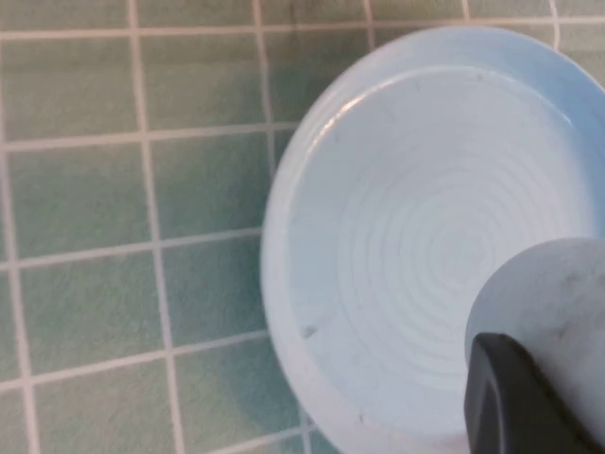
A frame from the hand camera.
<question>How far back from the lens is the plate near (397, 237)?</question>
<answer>~25.4 cm</answer>
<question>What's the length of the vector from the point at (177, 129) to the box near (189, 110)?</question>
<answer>not in this picture</answer>
